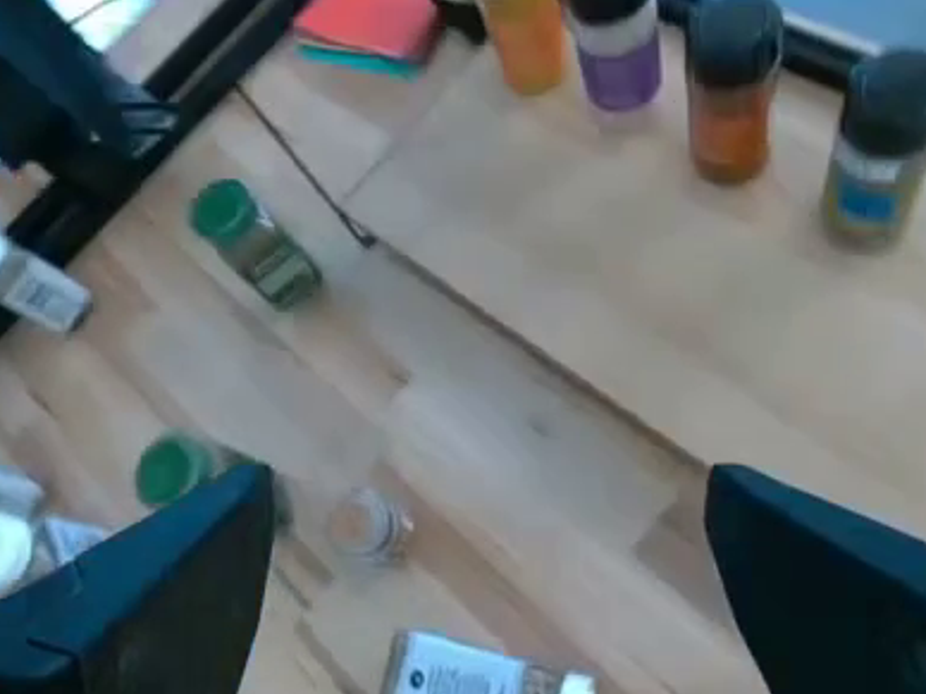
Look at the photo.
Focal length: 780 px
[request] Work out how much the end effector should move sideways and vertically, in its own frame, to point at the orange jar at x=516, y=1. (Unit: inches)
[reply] right 1.8 inches and up 3.8 inches
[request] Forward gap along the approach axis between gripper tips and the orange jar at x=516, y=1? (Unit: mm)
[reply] 404 millimeters
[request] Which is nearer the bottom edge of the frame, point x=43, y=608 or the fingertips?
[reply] point x=43, y=608
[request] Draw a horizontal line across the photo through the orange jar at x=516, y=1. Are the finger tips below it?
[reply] yes
